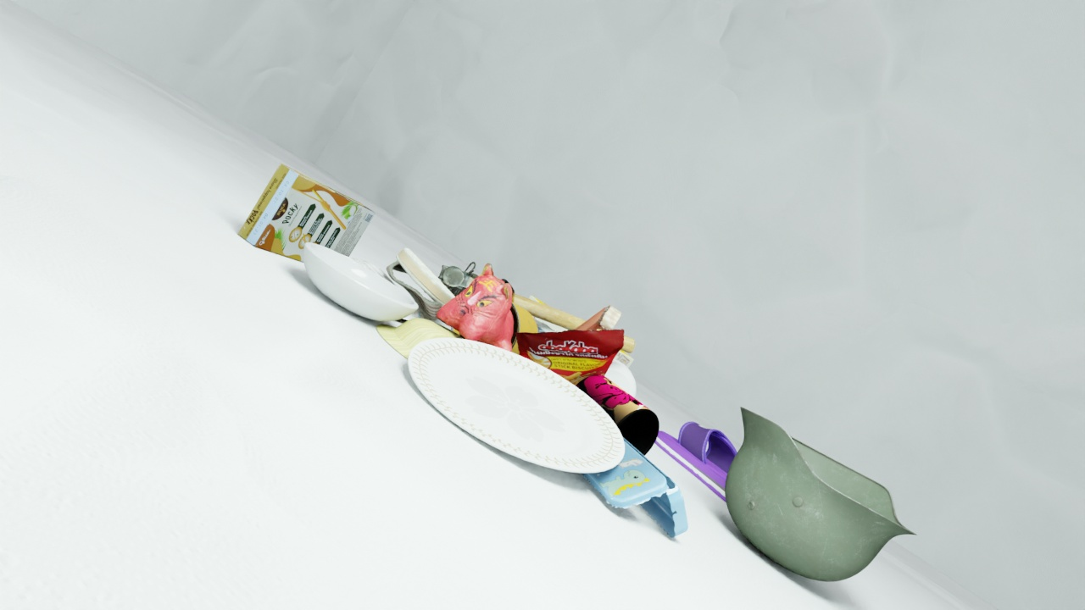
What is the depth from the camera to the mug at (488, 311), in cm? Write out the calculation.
Opposite edges: (454, 296), (519, 351)
Physical size across the line of sight ≈ 12.1 cm
Size in pixels = √((519 - 454)² + (351 - 296)²) = 85 px
Focal length ≈ 780 px
Depth = focal length × physical size / size in pixels = 780 × 12.1 / 85 = 111.0 cm
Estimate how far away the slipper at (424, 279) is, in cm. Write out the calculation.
Opposite edges: (389, 264), (437, 318)
Physical size across the line of sight ≈ 10.4 cm
Size in pixels = √((437 - 389)² + (318 - 264)²) = 72 px
Depth = focal length × physical size / size in pixels = 780 × 10.4 / 72 = 112.7 cm
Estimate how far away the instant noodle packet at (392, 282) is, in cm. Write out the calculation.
Opposite edges: (371, 262), (392, 325)
Physical size across the line of sight ≈ 9.0 cm
Size in pixels = √((392 - 371)² + (325 - 262)²) = 66 px
Depth = focal length × physical size / size in pixels = 780 × 9.0 / 66 = 106.4 cm
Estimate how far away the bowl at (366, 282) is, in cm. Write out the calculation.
Opposite edges: (301, 253), (416, 311)
Physical size across the line of sight ≈ 15.2 cm
Size in pixels = √((416 - 301)² + (311 - 253)²) = 129 px
Depth = focal length × physical size / size in pixels = 780 × 15.2 / 129 = 91.9 cm
